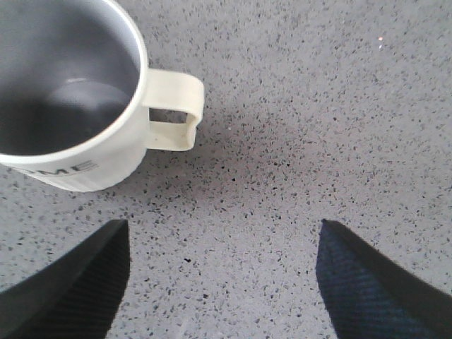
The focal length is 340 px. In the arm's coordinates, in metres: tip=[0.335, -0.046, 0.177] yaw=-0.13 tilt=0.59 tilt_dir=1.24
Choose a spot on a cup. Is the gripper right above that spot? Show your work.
Cup: pixel (79, 87)
Where the gripper would land: (208, 249)
Gap right in the image ≈ -0.082 m
Gap up in the image ≈ 0.103 m
Image right, in the arm's axes = (cos(yaw), sin(yaw)) = (cos(-0.13), sin(-0.13)) = (0.992, -0.130)
Image up, in the arm's axes = (-sin(yaw), cos(yaw)) = (0.130, 0.992)
Move = gap right × image right + gap up × image up = -0.082 × (0.992, -0.130) + 0.103 × (0.130, 0.992) = (-0.068, 0.113) m
Goal = tip + move = (0.335, -0.046) + (-0.068, 0.113) = (0.267, 0.067) m
Length of the move = √((-0.068)² + 0.113²) = 0.132 m
Lined up (within 0.02 m)? 0.132 ≥ 0.02, so no
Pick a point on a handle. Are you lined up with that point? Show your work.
Handle: pixel (174, 91)
Where the gripper would land: (208, 249)
Gap right in the image ≈ -0.019 m
Gap up in the image ≈ 0.070 m
Image right, in the arm's axes = (cos(yaw), sin(yaw)) = (cos(-0.13), sin(-0.13)) = (0.992, -0.130)
Image up, in the arm's axes = (-sin(yaw), cos(yaw)) = (0.130, 0.992)
Move = gap right × image right + gap up × image up = -0.019 × (0.992, -0.130) + 0.070 × (0.130, 0.992) = (-0.010, 0.072) m
Goal = tip + move = (0.335, -0.046) + (-0.010, 0.072) = (0.325, 0.026) m
Length of the move = √((-0.010)² + 0.072²) = 0.073 m
Lined up (within 0.02 m)? 0.073 ≥ 0.02, so no
